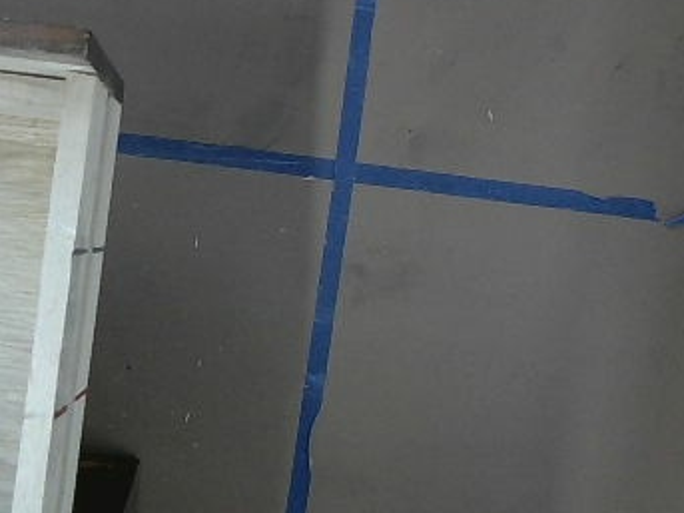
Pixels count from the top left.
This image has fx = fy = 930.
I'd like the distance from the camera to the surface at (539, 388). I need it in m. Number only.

0.469

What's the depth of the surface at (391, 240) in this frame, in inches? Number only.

17.8

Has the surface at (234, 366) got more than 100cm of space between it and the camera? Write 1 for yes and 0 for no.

0

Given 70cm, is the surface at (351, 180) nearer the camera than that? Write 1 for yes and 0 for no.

1

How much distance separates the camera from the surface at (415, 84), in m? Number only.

0.440

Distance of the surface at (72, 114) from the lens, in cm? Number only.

28.7

